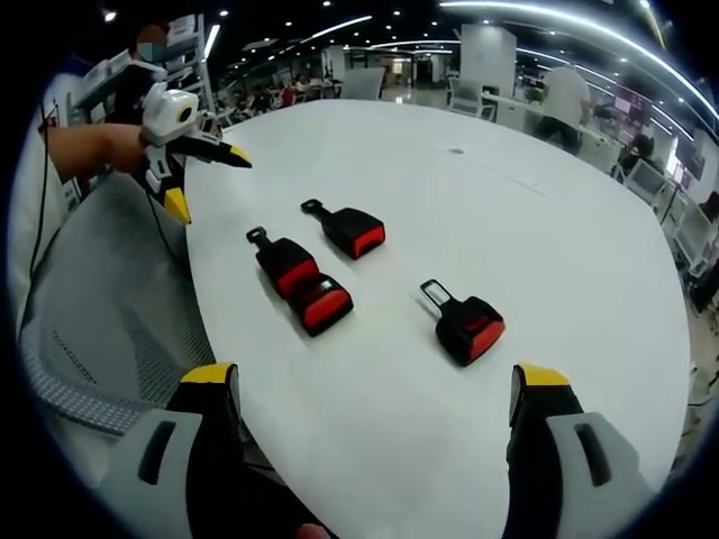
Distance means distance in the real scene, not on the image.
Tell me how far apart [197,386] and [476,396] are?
199 millimetres

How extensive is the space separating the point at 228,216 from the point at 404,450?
459mm

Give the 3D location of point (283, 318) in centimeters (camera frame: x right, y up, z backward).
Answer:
(-8.6, -4.9, -23.5)

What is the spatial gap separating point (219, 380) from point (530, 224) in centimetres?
46.1

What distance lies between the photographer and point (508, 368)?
0.180m

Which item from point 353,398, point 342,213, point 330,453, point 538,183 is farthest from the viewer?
point 538,183

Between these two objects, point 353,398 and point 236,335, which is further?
point 236,335

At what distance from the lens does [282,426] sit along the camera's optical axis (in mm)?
157

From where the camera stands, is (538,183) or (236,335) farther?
(538,183)

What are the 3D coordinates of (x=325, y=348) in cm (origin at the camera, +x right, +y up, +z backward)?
(-3.8, -7.2, -21.0)

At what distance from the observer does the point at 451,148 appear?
605 mm

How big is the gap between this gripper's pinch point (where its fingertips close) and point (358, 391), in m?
0.068

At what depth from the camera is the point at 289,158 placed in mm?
582

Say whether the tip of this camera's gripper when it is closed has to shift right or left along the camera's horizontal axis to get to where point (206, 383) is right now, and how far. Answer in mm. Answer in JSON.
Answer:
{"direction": "left", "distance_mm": 73}

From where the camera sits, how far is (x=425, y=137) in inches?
26.19

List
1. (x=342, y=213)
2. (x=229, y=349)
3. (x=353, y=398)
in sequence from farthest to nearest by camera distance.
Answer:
(x=342, y=213)
(x=229, y=349)
(x=353, y=398)

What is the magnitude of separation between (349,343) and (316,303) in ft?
0.157

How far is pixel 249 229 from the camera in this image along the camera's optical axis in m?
0.356

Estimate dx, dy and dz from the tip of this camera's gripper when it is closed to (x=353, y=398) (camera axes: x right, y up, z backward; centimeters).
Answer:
(-1.4, -4.3, -5.1)

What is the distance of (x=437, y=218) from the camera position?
1.160ft

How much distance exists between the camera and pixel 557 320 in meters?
0.209

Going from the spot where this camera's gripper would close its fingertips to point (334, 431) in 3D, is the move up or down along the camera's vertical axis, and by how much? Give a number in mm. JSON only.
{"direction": "down", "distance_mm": 65}

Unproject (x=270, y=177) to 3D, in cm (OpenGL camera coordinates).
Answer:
(-22.6, 22.0, -50.2)

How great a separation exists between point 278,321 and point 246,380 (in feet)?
0.231

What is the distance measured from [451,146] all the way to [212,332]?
28.81 inches

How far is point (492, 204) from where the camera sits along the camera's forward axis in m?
0.387
